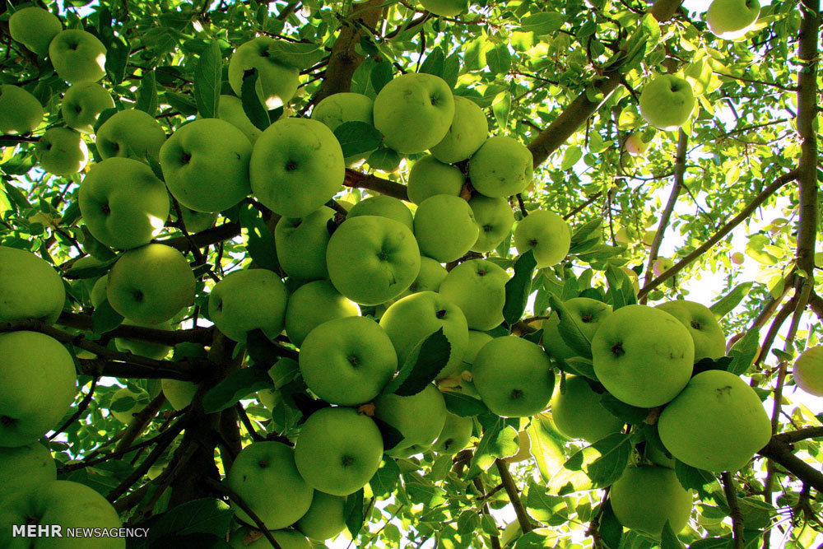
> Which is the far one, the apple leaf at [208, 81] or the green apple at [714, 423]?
the apple leaf
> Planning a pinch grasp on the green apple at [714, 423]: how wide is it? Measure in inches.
2.8 inches
